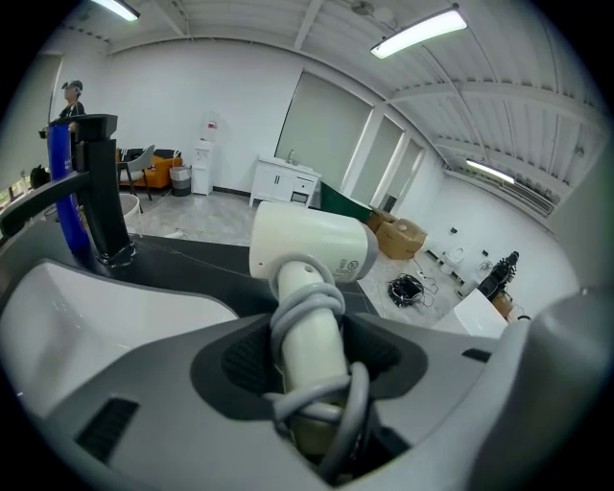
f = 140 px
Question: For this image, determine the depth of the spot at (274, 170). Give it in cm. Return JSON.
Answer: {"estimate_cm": 193.3}

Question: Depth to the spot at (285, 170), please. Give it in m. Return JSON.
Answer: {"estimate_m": 1.978}

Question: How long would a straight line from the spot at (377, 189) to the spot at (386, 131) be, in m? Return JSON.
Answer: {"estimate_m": 1.305}

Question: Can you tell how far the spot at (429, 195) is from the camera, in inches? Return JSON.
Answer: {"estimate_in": 136.4}

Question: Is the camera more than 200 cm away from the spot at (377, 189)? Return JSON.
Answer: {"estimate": true}

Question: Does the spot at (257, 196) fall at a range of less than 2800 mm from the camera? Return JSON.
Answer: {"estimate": true}

